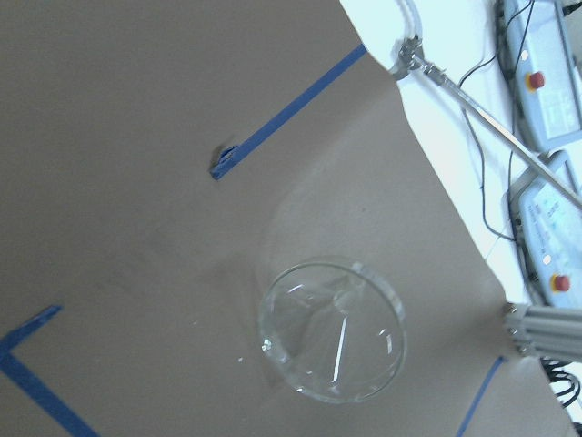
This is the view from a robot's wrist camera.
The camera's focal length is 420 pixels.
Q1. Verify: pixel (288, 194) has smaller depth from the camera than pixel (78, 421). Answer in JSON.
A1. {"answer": false}

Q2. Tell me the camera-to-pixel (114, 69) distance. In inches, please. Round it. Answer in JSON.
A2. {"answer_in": 12}

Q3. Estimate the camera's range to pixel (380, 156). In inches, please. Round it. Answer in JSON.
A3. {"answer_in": 17}

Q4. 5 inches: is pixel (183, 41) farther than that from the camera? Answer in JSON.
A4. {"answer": true}

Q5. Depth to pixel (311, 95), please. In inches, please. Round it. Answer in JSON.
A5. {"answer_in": 15}

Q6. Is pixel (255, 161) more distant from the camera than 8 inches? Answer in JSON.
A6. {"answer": true}

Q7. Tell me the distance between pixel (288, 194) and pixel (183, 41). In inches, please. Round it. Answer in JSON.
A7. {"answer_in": 6}

